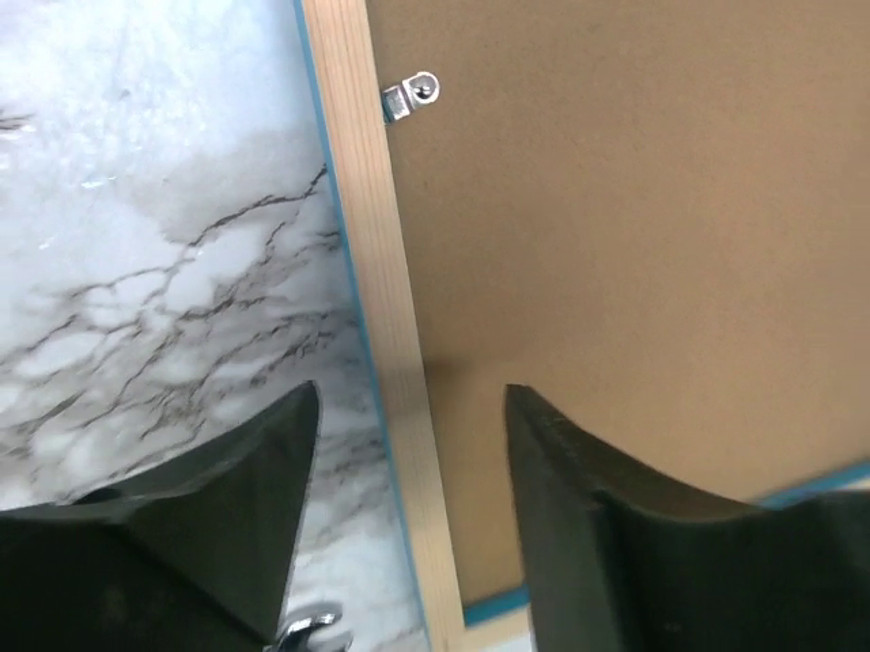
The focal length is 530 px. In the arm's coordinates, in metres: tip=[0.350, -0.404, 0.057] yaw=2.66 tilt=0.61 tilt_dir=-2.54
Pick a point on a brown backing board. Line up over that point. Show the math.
Brown backing board: pixel (632, 177)
Going straight down, the gripper lands at: (402, 378)
Gap right in the picture ≈ 0.079 m
Gap up in the picture ≈ 0.057 m
Picture right, in the arm's axes = (cos(yaw), sin(yaw)) = (cos(2.66), sin(2.66)) = (-0.886, 0.463)
Picture up, in the arm's axes = (-sin(yaw), cos(yaw)) = (-0.463, -0.886)
Move = gap right × picture right + gap up × picture up = 0.079 × (-0.886, 0.463) + 0.057 × (-0.463, -0.886) = (-0.096, -0.014) m
New position = tip + move = (0.350, -0.404) + (-0.096, -0.014) = (0.254, -0.418) m
Distance to move = √((-0.096)² + (-0.014)²) = 0.097 m
Already lined up (within 0.02 m)? 0.097 ≥ 0.02, so no
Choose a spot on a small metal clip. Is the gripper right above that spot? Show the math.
Small metal clip: pixel (418, 91)
Going straight down, the gripper lands at: (402, 378)
Gap right in the picture ≈ 0.009 m
Gap up in the picture ≈ 0.080 m
Picture right, in the arm's axes = (cos(yaw), sin(yaw)) = (cos(2.66), sin(2.66)) = (-0.886, 0.463)
Picture up, in the arm's axes = (-sin(yaw), cos(yaw)) = (-0.463, -0.886)
Move = gap right × picture right + gap up × picture up = 0.009 × (-0.886, 0.463) + 0.080 × (-0.463, -0.886) = (-0.045, -0.067) m
New position = tip + move = (0.350, -0.404) + (-0.045, -0.067) = (0.305, -0.471) m
Distance to move = √((-0.045)² + (-0.067)²) = 0.081 m
Lined up (within 0.02 m)? 0.081 ≥ 0.02, so no
